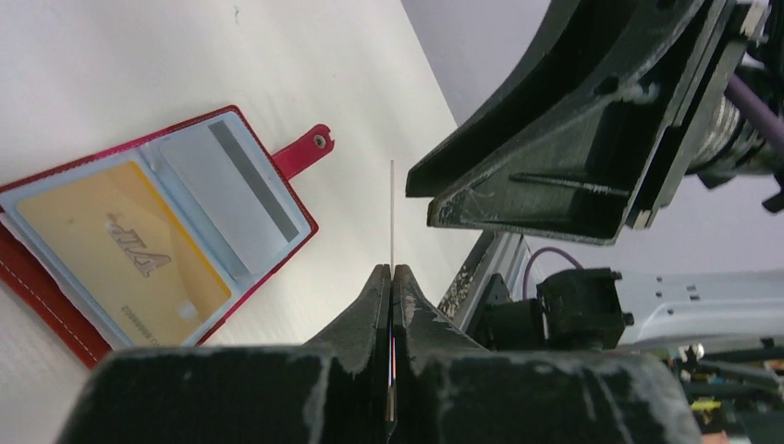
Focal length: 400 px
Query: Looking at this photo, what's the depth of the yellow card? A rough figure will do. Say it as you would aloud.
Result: one hundred seventy-six millimetres
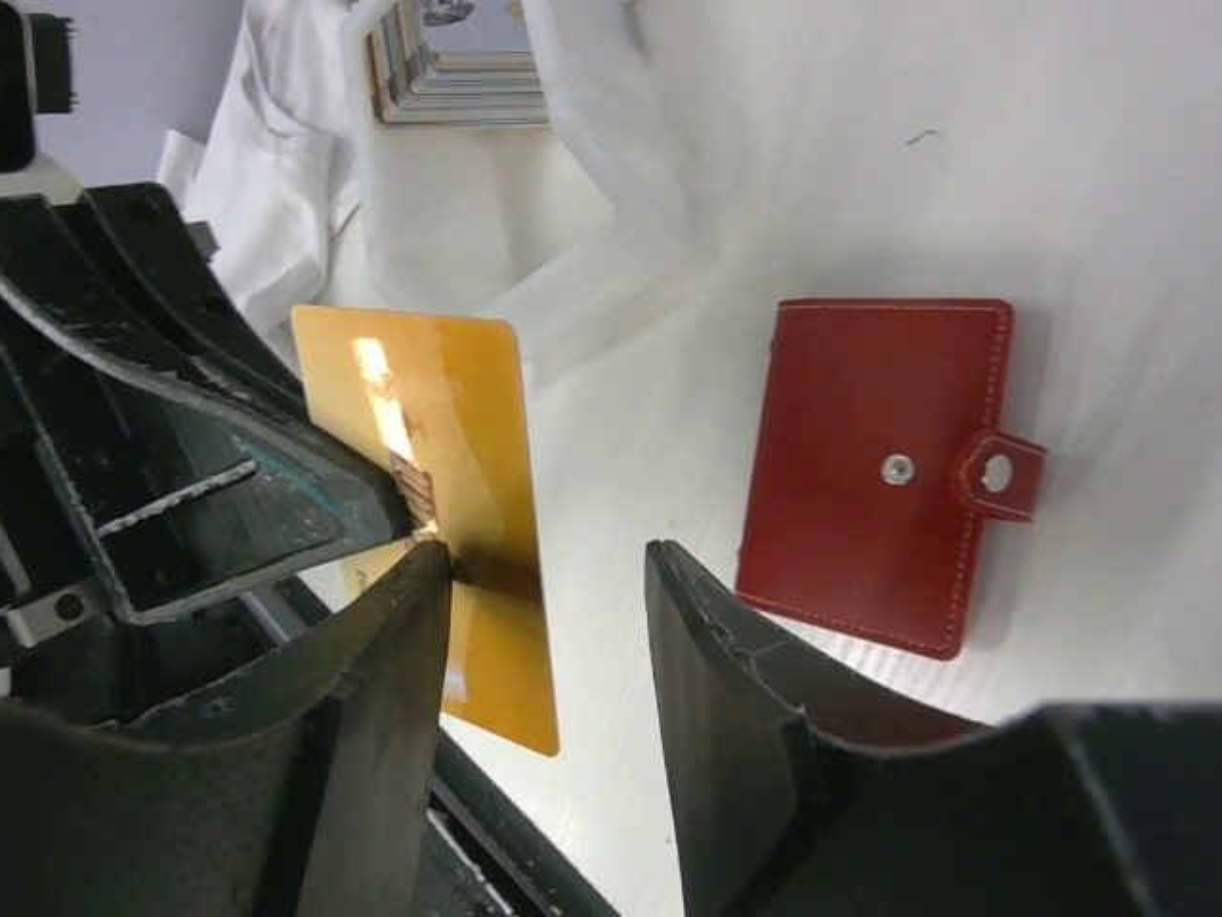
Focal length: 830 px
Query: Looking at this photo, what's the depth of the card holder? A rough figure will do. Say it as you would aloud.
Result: two hundred forty-seven millimetres
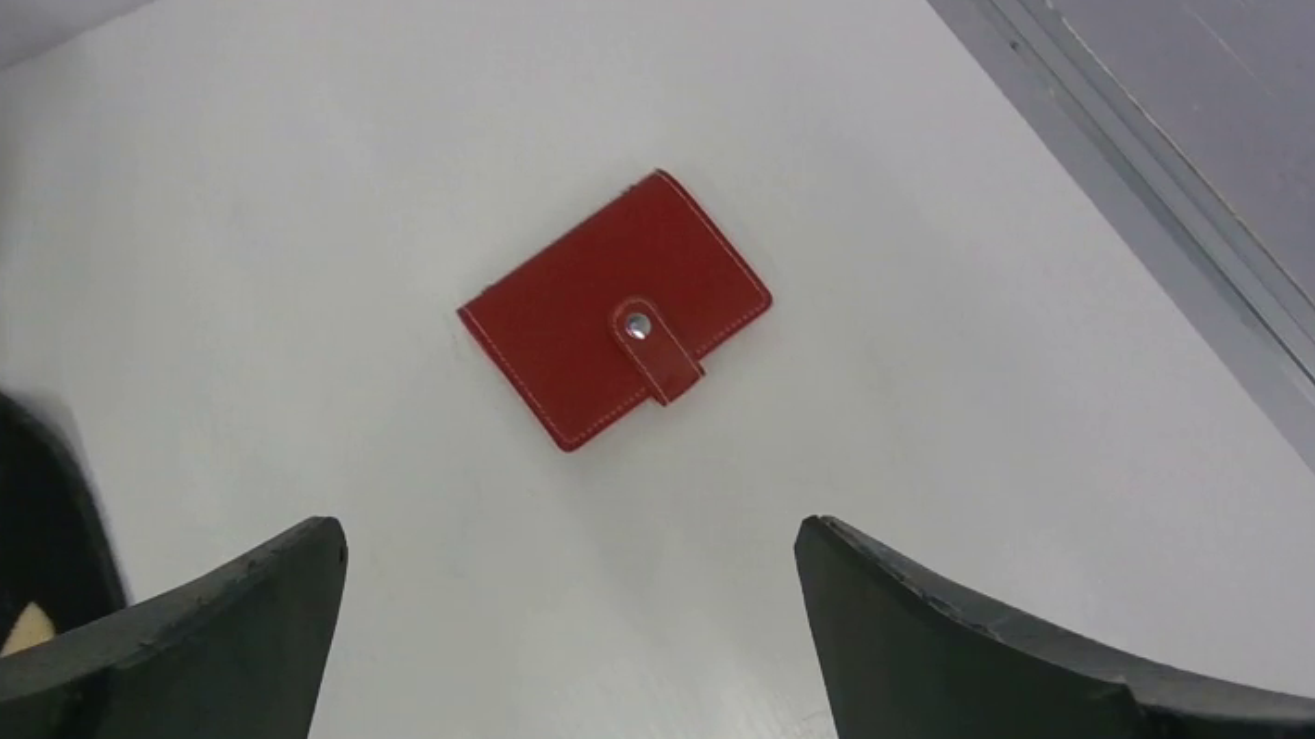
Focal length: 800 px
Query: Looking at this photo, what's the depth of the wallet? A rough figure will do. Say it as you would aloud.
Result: three hundred fifteen millimetres
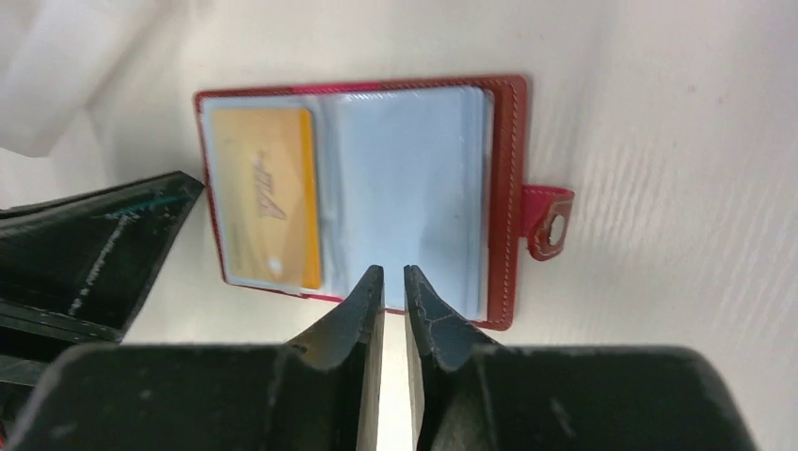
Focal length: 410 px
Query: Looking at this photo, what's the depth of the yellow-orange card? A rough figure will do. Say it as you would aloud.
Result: one hundred ninety-three millimetres
